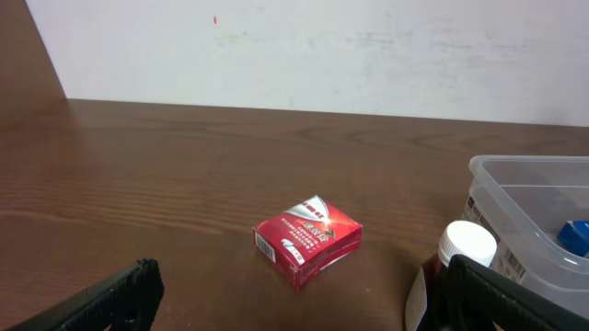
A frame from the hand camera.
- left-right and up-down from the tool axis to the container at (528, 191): 23.7 centimetres to the right, 8.4 centimetres down
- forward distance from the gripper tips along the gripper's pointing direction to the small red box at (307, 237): 15.1 centimetres
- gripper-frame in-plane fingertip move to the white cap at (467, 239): 10.6 centimetres to the right, 4.9 centimetres down
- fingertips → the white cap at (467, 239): 13.8 centimetres
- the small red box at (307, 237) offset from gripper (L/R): 1.1 centimetres to the right
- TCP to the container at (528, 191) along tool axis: 18.9 centimetres
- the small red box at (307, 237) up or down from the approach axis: down
